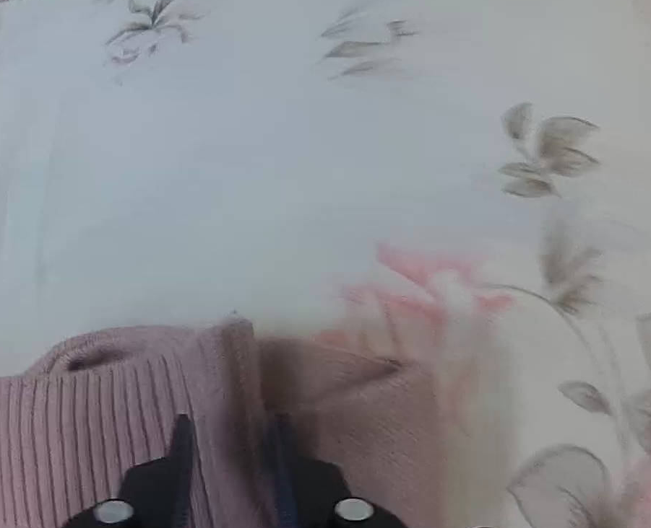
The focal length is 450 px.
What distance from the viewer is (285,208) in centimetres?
18.5

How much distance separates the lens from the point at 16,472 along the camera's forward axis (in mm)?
150

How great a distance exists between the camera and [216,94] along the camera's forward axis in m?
0.220

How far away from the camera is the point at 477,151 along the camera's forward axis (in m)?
0.169

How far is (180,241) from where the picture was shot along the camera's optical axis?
7.64 inches

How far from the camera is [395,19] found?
0.203 metres

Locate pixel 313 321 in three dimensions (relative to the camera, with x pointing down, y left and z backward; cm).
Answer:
(2.2, 0.4, -16.6)

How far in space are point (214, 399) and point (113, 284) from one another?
0.097 meters

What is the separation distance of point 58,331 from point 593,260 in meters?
0.244

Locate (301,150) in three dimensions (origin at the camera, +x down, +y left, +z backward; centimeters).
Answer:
(-5.0, 0.9, -19.2)

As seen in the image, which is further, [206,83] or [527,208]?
[206,83]

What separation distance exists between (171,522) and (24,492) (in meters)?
0.143

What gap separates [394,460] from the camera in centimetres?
11.9

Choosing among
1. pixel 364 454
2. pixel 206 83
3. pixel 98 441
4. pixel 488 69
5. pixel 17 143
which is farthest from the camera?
pixel 17 143

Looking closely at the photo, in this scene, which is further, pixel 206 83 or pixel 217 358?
pixel 206 83

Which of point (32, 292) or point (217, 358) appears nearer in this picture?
point (217, 358)

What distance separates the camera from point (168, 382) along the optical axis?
5.63 inches

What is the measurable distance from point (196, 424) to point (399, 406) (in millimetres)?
66

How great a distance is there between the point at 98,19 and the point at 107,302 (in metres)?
0.257

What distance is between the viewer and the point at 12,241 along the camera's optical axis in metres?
0.227

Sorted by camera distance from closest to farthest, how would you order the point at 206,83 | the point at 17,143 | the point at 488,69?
the point at 488,69 → the point at 206,83 → the point at 17,143

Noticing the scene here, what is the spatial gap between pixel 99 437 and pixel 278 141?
150mm

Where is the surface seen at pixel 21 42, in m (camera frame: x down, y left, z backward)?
(-0.229, 0.274, -0.313)
